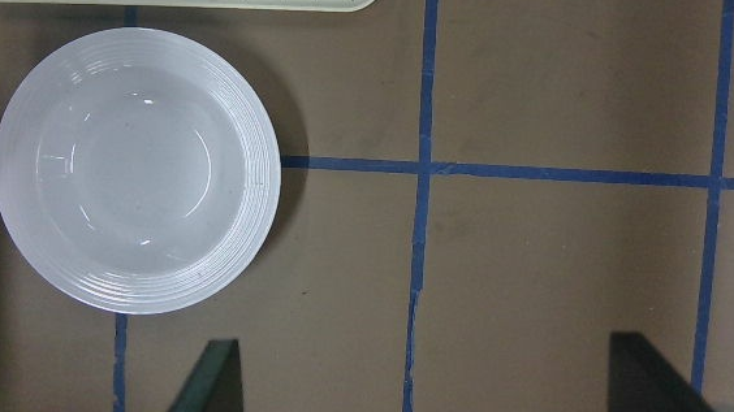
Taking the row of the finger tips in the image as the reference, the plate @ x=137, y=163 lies above it.
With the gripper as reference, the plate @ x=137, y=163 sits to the left.
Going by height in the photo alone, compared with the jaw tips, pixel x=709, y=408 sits lower.
